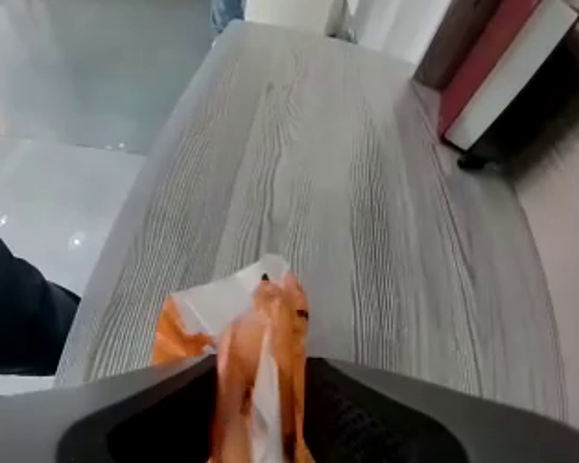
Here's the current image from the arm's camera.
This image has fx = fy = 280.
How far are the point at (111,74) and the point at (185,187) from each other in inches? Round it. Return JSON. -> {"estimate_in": 60}
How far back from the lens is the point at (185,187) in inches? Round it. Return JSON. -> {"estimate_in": 9}
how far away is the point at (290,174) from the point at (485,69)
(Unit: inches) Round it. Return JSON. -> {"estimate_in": 10}
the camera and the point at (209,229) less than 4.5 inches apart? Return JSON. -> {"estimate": false}
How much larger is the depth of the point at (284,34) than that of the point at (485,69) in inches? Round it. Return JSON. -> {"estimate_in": 6}
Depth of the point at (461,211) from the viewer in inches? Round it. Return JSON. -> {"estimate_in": 11}
